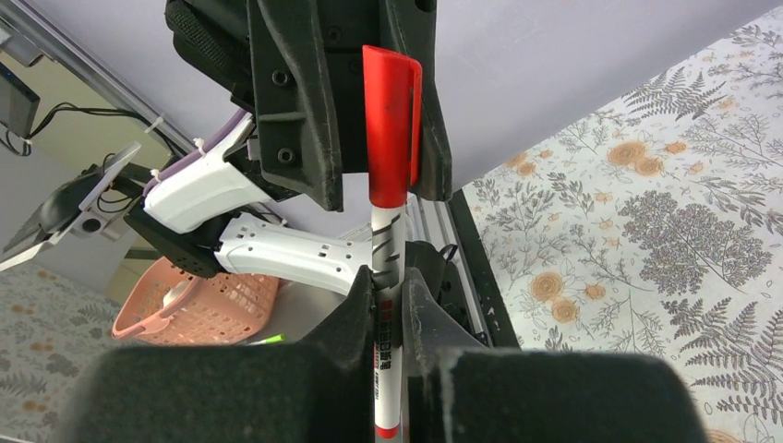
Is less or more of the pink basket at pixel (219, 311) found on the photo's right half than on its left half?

Less

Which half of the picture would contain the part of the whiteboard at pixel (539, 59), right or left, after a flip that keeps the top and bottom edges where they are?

Left

